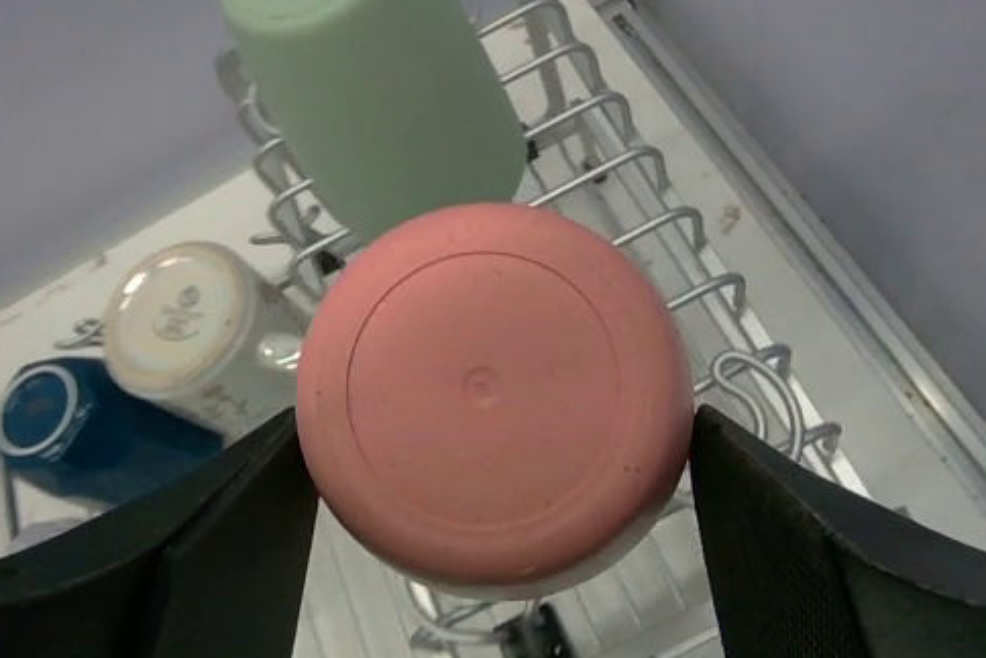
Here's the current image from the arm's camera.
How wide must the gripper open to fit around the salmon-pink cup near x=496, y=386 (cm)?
5.8 cm.
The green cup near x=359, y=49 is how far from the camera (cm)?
21.0 cm.
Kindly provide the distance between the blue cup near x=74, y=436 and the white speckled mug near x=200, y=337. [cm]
8.2 cm.
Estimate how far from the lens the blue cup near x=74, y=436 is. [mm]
398 mm.
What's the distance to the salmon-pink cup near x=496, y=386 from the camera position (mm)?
114 mm.
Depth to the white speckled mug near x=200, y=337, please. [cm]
39.6 cm.
